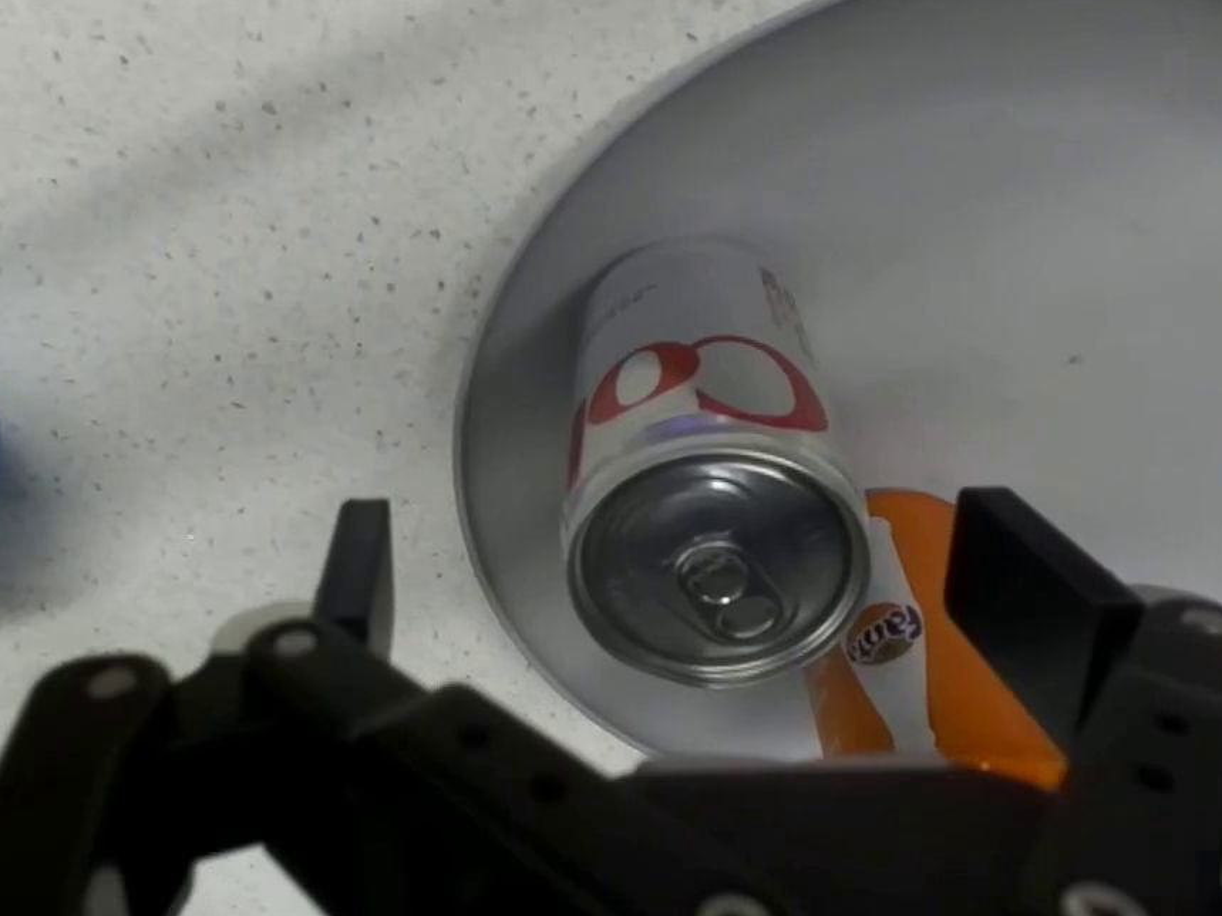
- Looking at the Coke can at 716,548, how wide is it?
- 4.8 centimeters.
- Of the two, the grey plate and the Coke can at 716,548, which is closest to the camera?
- The Coke can.
